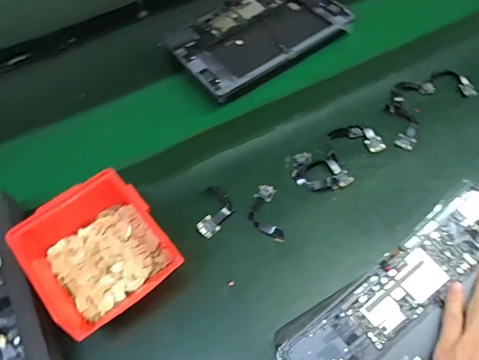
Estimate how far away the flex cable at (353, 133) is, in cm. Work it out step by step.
Edges: (330, 131), (384, 150)
Actual size ~ 7.4 cm
Apparent size = sqrt((384 - 330)**2 + (150 - 131)**2) = 57 px
Focal length ~ 390 px
Depth = focal length * actual size / apparent size = 390 * 7.4 / 57 = 50.6 cm
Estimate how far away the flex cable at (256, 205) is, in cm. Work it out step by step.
Edges: (264, 184), (275, 241)
Actual size ~ 6.8 cm
Apparent size = sqrt((275 - 264)**2 + (241 - 184)**2) = 58 px
Depth = focal length * actual size / apparent size = 390 * 6.8 / 58 = 45.7 cm
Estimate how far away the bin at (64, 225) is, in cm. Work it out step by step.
Edges: (33, 289), (150, 210)
Actual size ~ 14.7 cm
Apparent size = sqrt((150 - 33)**2 + (289 - 210)**2) = 141 px
Depth = focal length * actual size / apparent size = 390 * 14.7 / 141 = 40.7 cm
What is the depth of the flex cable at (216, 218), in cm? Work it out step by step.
Edges: (220, 188), (206, 238)
Actual size ~ 6.2 cm
Apparent size = sqrt((220 - 206)**2 + (238 - 188)**2) = 52 px
Depth = focal length * actual size / apparent size = 390 * 6.2 / 52 = 46.5 cm
